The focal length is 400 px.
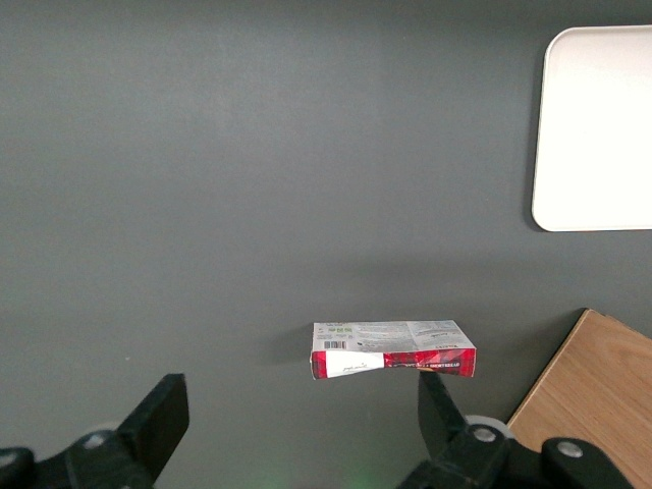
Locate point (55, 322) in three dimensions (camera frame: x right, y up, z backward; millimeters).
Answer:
(-419, -111, -601)

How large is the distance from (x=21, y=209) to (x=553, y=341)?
32.08 inches

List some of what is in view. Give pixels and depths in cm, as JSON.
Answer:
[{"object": "red cookie box", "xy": [393, 350], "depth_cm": 51.3}]

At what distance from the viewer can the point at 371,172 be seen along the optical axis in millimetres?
551

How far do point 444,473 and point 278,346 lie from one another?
549 mm

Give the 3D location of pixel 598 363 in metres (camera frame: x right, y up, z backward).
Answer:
(0.364, -0.153, -0.530)

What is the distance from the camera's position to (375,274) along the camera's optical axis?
58.7cm

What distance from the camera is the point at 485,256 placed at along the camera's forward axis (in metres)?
0.580

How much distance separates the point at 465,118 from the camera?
53.4 cm

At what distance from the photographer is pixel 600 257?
58.0cm

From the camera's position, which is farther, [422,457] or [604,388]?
[422,457]

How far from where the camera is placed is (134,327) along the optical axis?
0.604 metres

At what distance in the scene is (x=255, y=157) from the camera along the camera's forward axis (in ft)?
1.788

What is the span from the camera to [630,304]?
596 millimetres

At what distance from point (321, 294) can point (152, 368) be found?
29.4 centimetres

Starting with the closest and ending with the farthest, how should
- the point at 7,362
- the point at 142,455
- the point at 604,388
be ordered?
the point at 142,455 → the point at 604,388 → the point at 7,362

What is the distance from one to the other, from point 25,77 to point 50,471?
0.605 m

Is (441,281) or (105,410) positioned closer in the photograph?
(441,281)
